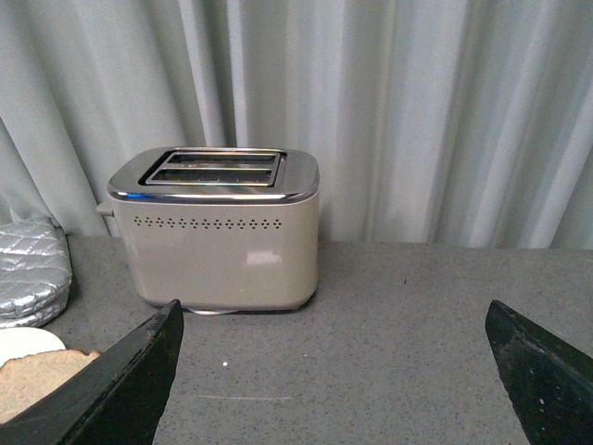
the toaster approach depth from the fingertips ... 28.6 cm
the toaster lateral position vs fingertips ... 9.9 cm left
